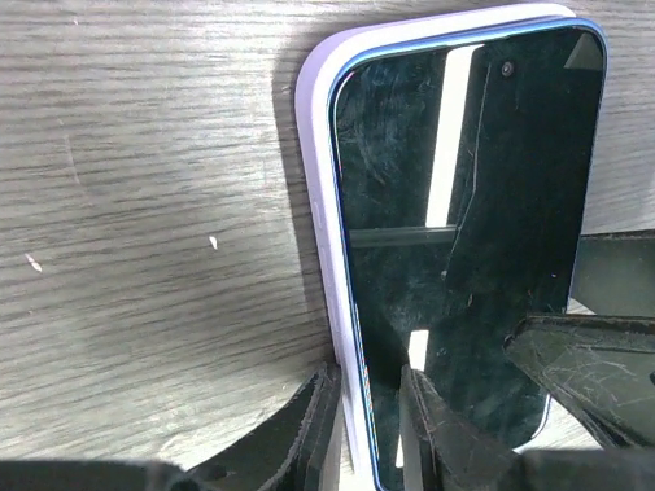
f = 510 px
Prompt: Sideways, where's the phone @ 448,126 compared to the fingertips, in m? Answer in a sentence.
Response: The sideways correction needed to align the end effector with the phone is 0.019 m to the right.

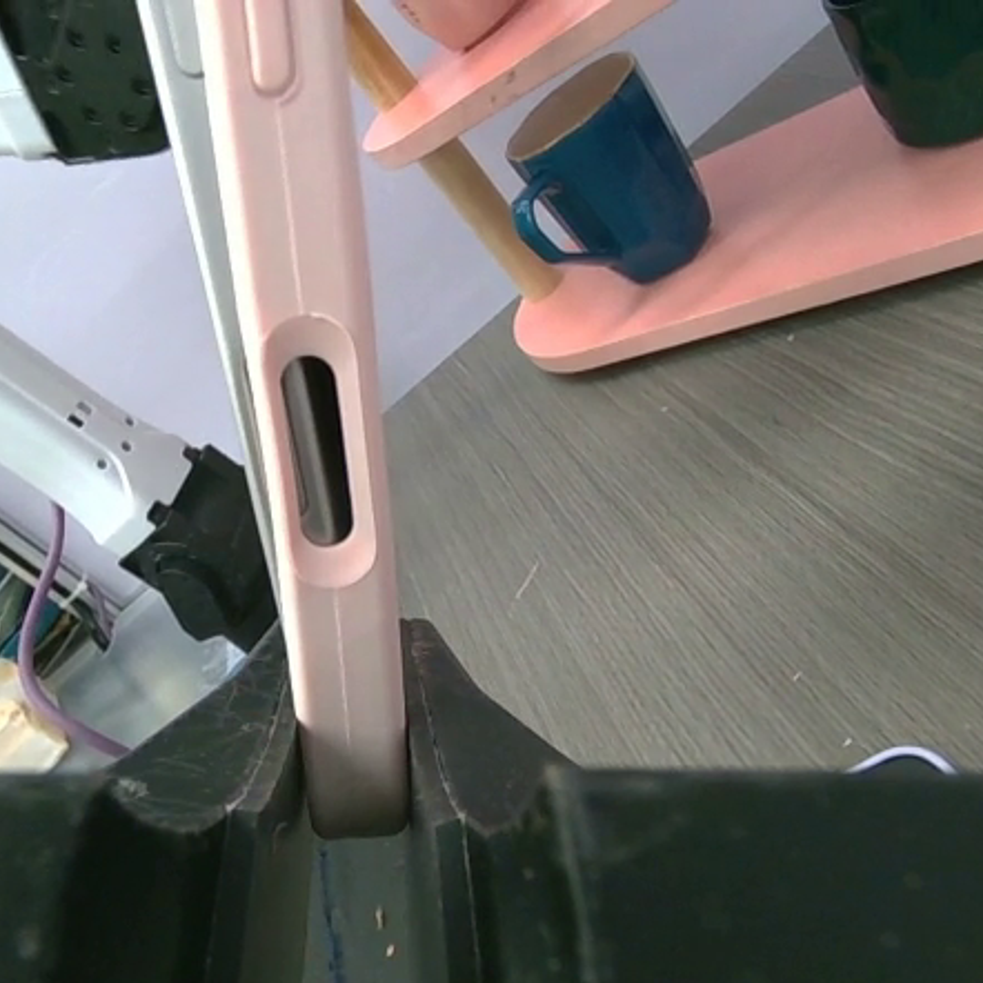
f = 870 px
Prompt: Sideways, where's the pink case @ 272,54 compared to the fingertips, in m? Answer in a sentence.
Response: The sideways correction needed to align the end effector with the pink case @ 272,54 is 0.006 m to the left.

